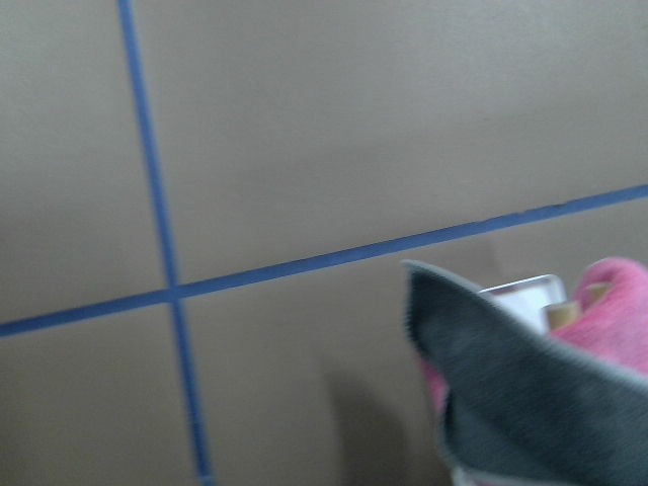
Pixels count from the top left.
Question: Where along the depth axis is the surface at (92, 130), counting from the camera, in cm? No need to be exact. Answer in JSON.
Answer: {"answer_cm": 34}

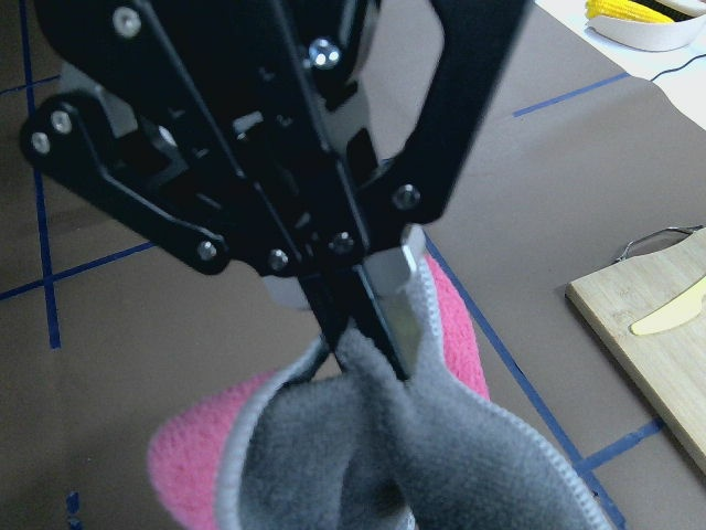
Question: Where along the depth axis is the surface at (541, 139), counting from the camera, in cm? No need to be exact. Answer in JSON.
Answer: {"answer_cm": 65}

